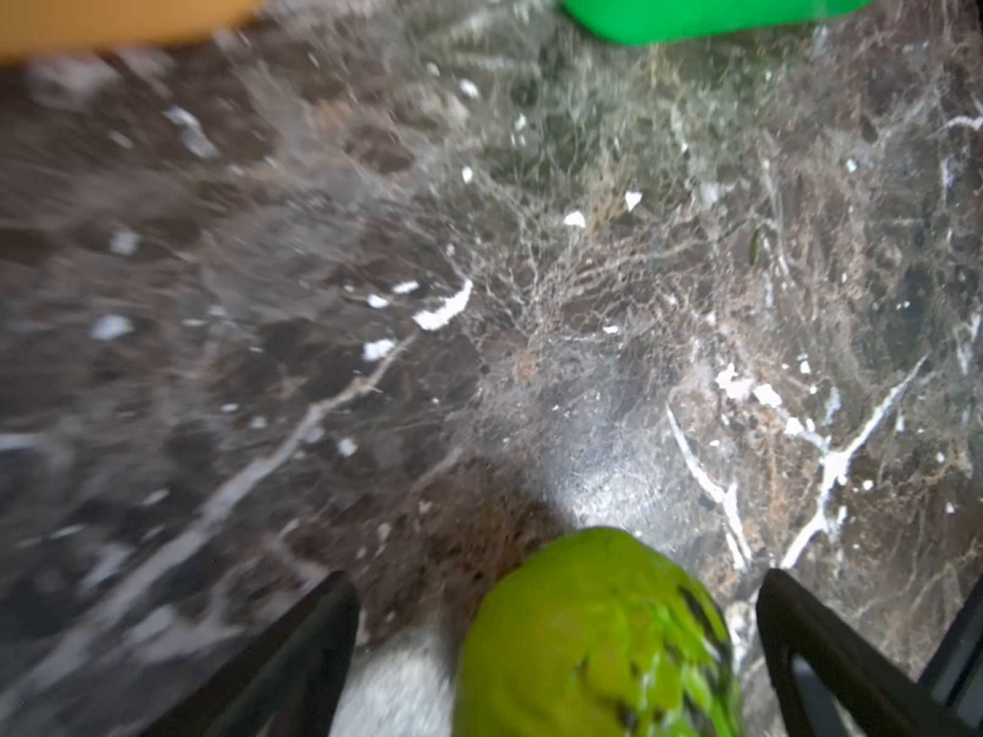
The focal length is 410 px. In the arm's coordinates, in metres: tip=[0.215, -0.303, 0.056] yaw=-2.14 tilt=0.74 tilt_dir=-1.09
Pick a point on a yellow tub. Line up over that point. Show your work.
Yellow tub: pixel (78, 29)
Spot straight below the gripper: (553, 591)
Gap right in the image ≈ -0.104 m
Gap up in the image ≈ 0.115 m
Image right, in the arm's axes = (cos(yaw), sin(yaw)) = (cos(-2.14), sin(-2.14)) = (-0.539, -0.842)
Image up, in the arm's axes = (-sin(yaw), cos(yaw)) = (0.842, -0.539)
Move = gap right × image right + gap up × image up = -0.104 × (-0.539, -0.842) + 0.115 × (0.842, -0.539) = (0.153, 0.026) m
Target = tip + move = (0.215, -0.303) + (0.153, 0.026) = (0.368, -0.277) m
Length of the move = √(0.153² + 0.026²) = 0.155 m
Already lined up (within 0.02 m)? 0.155 ≥ 0.02, so no
